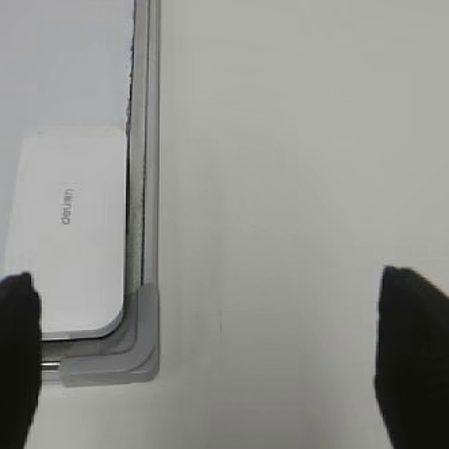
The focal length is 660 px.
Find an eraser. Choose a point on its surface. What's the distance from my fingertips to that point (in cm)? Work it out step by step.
Where the fingertips would meet: at (207, 317), depth ~ 12.1 cm
Eraser: at (71, 226), depth ~ 35.9 cm
Forward = object depth - fingertip depth = 35.9 - 12.1 = 23.8 cm
Right of the fingertips ~ -7.6 cm
Down from the fingertips ~ 0.1 cm
Total distance = sqrt(forward**2 + right**2 + down**2) = sqrt(23.8**2 + (-7.6)**2 + 0.1**2) = 25.0 cm
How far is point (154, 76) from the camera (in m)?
0.45
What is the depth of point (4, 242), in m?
0.37
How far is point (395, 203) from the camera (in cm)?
39.6
